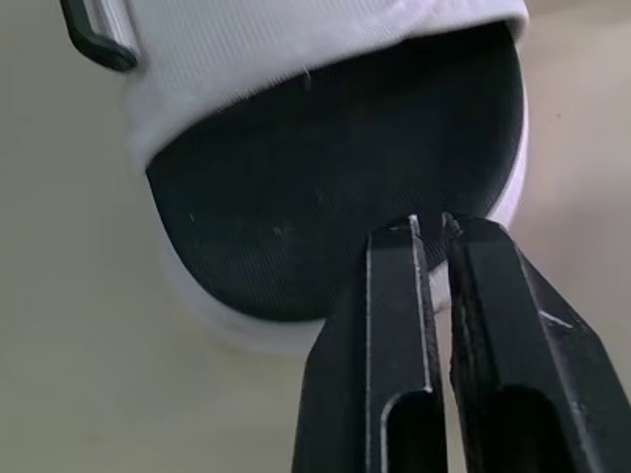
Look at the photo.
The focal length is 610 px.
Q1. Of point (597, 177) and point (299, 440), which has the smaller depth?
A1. point (299, 440)

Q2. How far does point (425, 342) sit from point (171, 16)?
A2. 9.9 cm

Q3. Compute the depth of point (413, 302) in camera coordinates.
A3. 7.0 cm

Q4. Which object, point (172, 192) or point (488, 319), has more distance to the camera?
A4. point (172, 192)

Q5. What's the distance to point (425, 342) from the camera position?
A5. 6.5 cm

